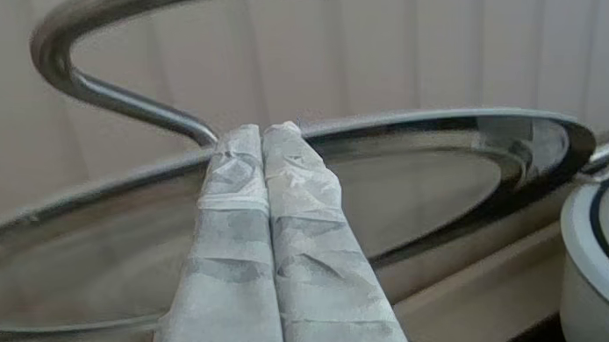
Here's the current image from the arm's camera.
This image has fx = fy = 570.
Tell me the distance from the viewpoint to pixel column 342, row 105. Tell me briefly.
Looks like 48.7 cm.
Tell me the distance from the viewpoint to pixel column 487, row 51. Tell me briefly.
Looks like 54.9 cm.
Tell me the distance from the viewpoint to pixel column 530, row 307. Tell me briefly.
Looks like 59.2 cm.
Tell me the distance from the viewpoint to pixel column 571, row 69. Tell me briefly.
Looks like 61.8 cm.
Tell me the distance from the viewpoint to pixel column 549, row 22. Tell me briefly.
Looks like 57.6 cm.
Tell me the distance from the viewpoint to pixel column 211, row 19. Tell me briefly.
Looks like 39.6 cm.
